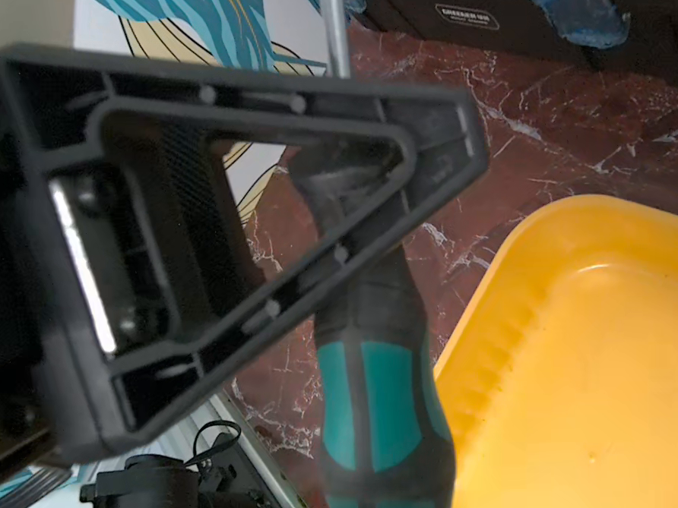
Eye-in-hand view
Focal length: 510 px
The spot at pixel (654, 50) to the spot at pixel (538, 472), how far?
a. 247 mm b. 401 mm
a
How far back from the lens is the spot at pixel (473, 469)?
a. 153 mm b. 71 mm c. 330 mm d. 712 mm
c
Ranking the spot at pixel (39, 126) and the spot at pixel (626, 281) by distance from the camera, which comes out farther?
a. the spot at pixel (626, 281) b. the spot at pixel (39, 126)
a
